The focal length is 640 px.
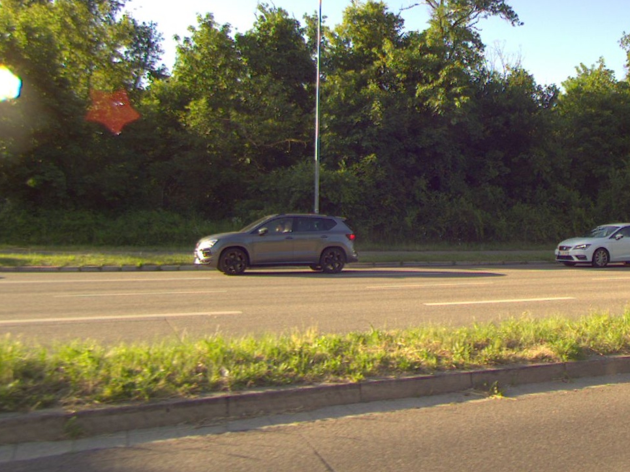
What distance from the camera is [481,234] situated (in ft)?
95.2

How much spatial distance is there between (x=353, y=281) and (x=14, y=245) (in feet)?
49.2

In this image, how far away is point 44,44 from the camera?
88.0 ft

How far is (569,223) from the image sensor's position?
29943 mm

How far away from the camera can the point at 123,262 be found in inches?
762

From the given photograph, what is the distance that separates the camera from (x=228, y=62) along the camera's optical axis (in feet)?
116

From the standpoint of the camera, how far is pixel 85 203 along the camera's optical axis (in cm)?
2872

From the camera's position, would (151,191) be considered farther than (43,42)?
Yes

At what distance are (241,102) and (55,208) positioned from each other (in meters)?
15.3

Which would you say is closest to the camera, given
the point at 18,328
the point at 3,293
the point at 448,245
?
the point at 18,328

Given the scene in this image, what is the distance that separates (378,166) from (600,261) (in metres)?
10.5

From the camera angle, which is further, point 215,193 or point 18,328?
point 215,193

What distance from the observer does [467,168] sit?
107 feet

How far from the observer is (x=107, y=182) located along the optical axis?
2811 cm

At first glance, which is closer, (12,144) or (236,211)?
(12,144)

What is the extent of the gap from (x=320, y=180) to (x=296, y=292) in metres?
14.8

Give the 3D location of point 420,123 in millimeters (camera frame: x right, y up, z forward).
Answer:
(5166, 5294, 30851)

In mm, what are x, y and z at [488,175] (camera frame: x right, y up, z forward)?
(9228, 3095, 33236)

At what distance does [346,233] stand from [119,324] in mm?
10039

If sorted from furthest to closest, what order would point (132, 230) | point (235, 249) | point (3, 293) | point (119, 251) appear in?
1. point (132, 230)
2. point (119, 251)
3. point (235, 249)
4. point (3, 293)

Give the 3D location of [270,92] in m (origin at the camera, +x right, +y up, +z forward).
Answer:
(-2.10, 6.80, 32.18)

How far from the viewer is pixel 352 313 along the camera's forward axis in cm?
927

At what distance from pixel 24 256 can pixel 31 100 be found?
9257 mm
